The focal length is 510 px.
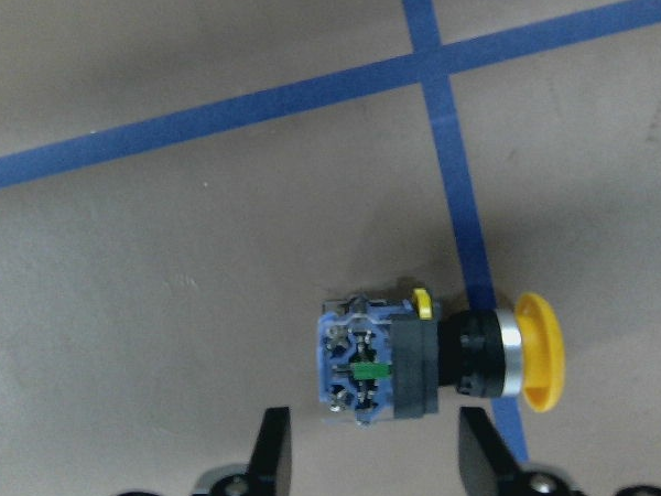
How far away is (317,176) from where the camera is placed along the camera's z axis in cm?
17.8

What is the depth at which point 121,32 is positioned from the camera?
171 millimetres

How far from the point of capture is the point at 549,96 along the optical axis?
175 millimetres

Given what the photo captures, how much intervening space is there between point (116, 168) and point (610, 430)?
0.208 m

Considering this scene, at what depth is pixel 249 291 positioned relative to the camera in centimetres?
18.2

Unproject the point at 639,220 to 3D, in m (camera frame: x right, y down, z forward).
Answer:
(0.112, -0.010, 0.182)

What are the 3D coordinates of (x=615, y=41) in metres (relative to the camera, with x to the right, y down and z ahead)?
(0.099, -0.072, 0.173)

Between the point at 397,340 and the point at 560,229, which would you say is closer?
the point at 397,340

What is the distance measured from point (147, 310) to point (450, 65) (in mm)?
136

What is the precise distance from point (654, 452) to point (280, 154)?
0.185 metres

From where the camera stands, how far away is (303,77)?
0.174 meters

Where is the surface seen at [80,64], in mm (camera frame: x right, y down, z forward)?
(-84, -62, 172)

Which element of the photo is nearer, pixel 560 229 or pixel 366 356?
pixel 366 356

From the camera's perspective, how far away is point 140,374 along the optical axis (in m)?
0.187

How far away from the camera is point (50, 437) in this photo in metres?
0.191

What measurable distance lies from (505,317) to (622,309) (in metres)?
0.059

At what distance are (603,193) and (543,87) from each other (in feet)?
0.143

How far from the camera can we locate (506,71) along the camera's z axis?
0.571ft

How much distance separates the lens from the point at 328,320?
161 mm

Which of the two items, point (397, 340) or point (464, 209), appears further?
point (464, 209)

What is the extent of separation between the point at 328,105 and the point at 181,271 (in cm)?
7.8
